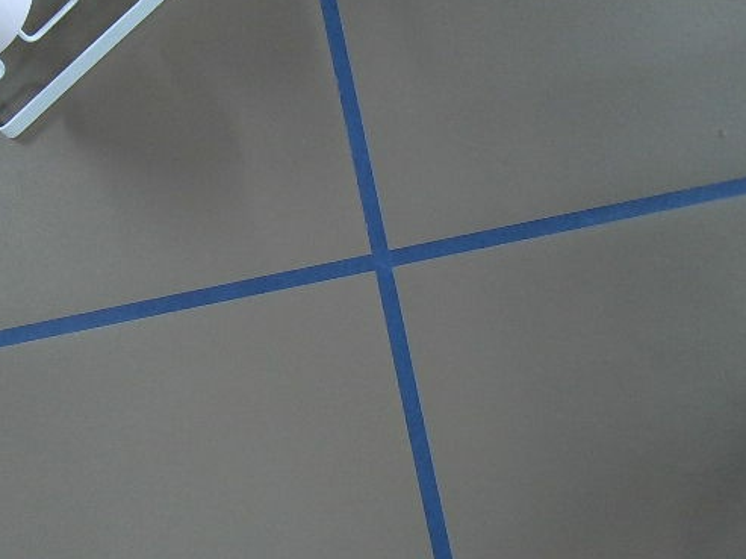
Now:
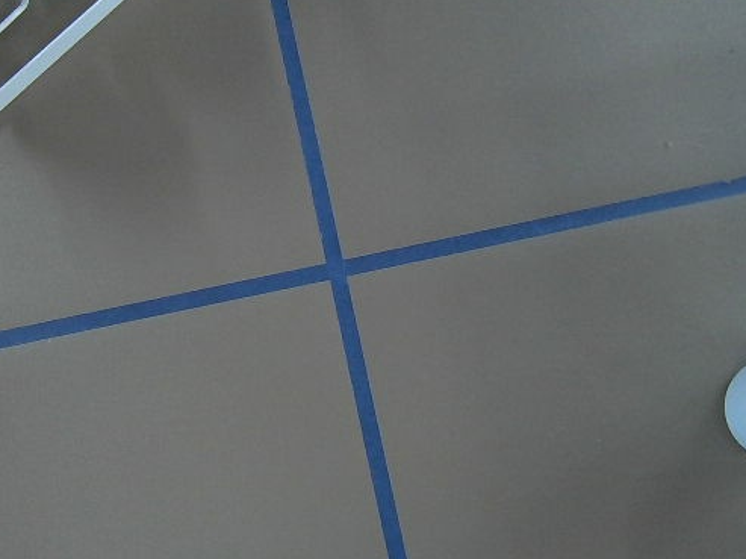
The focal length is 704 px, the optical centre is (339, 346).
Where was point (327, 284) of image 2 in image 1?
[373, 274]
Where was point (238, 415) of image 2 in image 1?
[283, 405]
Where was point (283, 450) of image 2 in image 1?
[328, 440]
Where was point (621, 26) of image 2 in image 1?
[675, 12]
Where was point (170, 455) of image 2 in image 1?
[216, 442]
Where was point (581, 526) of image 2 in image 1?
[629, 521]
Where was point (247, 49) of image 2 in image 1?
[294, 39]
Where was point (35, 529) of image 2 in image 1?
[85, 513]
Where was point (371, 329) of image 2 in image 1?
[416, 320]
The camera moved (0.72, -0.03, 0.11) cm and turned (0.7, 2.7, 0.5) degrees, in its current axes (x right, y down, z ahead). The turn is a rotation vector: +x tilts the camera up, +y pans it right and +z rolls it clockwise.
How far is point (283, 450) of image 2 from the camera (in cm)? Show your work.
Match in image 1: (328, 440)
Lens distortion: small
Without the rotation = (328, 440) rotated by (-0.7, -2.7, -0.5) degrees = (296, 449)
Shift in x = 296 - 283 = 13 px
Pixels from centre = 296 - 339 = -43 px
Depth = (focal length · move right - pixels from centre · move ahead) / shift = (704 · 0.72 - (-43) · 0.11) / 13 = (506.88 - (-4.73)) / 13 = 511.61 / 13 = 39.4 cm
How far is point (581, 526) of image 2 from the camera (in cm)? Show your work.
Match in image 1: (629, 521)
Lens distortion: small
Without the rotation = (629, 521) rotated by (-0.7, -2.7, -0.5) degrees = (593, 525)
Shift in x = 593 - 581 = 12 px
Pixels from centre = 593 - 339 = 254 px
Depth = (focal length · move right - pixels from centre · move ahead) / shift = (704 · 0.72 - 254 · 0.11) / 12 = (506.88 - 27.94) / 12 = 478.94 / 12 = 39.9 cm
